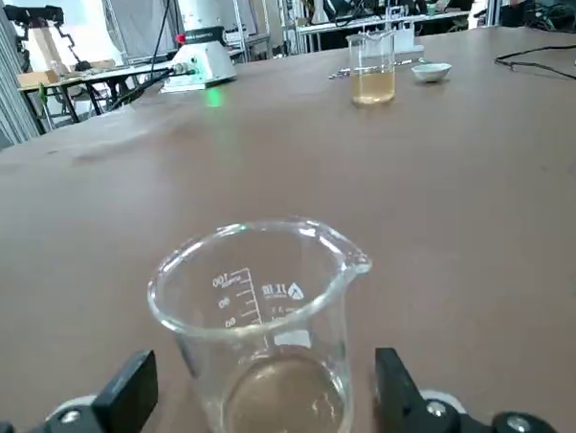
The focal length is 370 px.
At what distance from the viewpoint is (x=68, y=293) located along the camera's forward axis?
239 mm

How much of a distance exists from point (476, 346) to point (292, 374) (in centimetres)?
8.1

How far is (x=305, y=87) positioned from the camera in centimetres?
82.8

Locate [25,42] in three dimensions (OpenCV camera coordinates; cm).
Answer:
(-205.9, -136.2, 290.9)

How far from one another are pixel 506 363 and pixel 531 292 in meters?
0.05

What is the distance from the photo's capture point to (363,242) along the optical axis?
0.24 metres

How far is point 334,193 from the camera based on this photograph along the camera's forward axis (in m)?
0.32

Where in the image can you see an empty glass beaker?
(259,307)

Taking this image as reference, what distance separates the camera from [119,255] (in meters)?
0.27

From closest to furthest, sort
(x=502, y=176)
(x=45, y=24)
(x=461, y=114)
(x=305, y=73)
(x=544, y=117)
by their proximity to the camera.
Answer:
(x=502, y=176)
(x=544, y=117)
(x=461, y=114)
(x=305, y=73)
(x=45, y=24)

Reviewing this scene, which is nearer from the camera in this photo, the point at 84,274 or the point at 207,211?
the point at 84,274

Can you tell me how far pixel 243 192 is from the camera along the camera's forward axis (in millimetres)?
350

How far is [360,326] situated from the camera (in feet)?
0.59

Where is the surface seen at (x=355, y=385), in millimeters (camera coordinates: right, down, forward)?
(28, 69, 150)

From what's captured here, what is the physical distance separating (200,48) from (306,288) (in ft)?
3.51

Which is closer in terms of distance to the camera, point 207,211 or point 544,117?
point 207,211

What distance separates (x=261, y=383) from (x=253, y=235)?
0.06 m

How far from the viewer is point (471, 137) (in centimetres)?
39.1
